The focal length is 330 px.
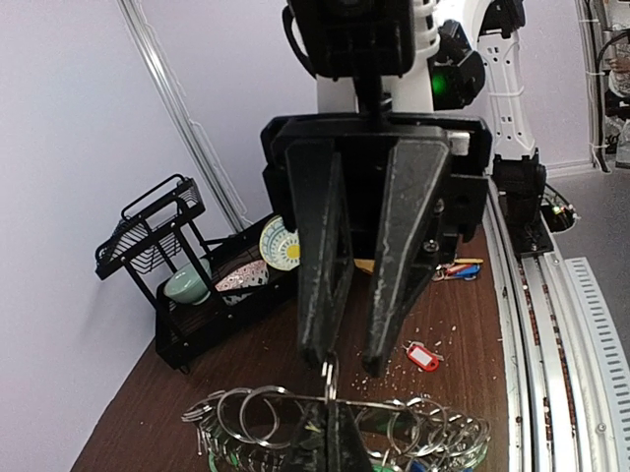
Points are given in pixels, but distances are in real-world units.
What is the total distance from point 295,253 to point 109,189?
0.45 meters

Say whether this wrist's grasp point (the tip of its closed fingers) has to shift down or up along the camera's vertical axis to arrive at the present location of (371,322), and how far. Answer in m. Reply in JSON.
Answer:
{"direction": "up", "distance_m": 0.032}

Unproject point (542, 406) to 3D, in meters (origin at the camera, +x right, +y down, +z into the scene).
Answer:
(0.244, 0.180, 0.285)

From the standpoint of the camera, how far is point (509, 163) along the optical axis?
44.9cm

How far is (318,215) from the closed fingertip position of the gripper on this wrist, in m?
0.06

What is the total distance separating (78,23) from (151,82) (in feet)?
0.90

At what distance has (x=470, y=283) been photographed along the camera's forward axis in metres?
0.48

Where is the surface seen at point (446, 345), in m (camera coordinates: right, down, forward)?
(0.163, 0.134, 0.411)

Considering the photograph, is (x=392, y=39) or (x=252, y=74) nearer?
(x=392, y=39)

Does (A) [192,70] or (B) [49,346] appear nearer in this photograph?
(B) [49,346]

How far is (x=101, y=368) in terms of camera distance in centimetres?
54.6

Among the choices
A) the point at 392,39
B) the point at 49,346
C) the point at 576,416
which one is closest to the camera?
the point at 392,39

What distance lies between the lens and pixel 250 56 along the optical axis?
2.293 feet

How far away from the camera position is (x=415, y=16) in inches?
3.57

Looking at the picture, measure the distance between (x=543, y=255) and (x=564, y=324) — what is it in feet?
0.49

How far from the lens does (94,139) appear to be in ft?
1.97

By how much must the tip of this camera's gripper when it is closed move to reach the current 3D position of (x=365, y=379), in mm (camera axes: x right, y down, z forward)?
(54, 126, 324)

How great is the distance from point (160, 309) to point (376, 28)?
518mm

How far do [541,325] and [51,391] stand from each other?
0.82 m

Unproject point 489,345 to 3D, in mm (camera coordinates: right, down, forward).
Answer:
(215, 130, 381)

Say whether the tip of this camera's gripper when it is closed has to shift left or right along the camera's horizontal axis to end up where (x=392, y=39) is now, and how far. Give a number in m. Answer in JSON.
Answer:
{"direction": "right", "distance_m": 0.019}

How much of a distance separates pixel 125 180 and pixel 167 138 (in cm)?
19.7

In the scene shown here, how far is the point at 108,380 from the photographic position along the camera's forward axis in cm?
55.3

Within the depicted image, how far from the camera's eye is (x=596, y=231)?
441 millimetres

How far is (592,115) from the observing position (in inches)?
20.89

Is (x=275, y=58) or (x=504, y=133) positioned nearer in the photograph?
(x=504, y=133)

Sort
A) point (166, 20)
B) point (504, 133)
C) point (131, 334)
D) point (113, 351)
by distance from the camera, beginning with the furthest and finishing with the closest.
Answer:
point (166, 20) → point (131, 334) → point (113, 351) → point (504, 133)
